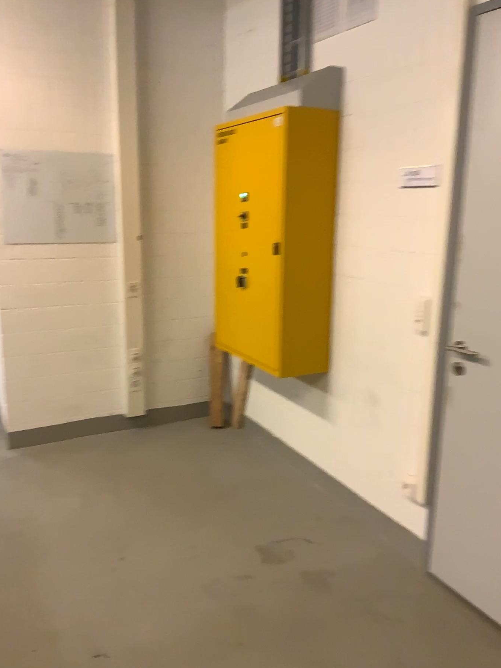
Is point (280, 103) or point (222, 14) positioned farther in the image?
point (222, 14)

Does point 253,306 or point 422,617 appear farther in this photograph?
point 253,306

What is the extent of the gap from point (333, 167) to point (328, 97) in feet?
1.06

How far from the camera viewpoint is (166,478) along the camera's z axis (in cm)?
337

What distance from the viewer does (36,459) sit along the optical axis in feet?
11.8

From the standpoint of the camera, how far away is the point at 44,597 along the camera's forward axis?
7.69 feet

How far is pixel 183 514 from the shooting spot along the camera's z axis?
298 cm

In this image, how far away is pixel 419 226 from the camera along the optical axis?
245cm

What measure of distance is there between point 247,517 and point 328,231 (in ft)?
4.88

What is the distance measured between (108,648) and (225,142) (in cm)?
255

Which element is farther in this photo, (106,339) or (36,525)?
(106,339)

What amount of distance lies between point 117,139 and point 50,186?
50cm

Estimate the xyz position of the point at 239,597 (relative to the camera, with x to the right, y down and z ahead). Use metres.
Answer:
(-0.05, 1.05, 2.37)

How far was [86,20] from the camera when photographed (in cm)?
343

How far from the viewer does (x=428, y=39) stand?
2318 mm

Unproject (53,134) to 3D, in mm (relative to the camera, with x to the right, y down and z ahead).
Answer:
(-1168, -1182, 3477)

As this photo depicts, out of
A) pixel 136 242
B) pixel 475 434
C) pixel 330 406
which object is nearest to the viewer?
pixel 475 434

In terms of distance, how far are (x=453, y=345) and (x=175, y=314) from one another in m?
2.20

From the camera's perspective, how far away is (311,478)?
3347 mm

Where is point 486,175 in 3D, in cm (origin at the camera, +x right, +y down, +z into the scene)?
(84, -56, 209)

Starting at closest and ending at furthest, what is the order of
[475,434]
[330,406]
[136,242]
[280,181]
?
[475,434] → [280,181] → [330,406] → [136,242]

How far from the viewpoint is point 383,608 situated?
2319 mm

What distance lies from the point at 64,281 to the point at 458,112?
250 cm
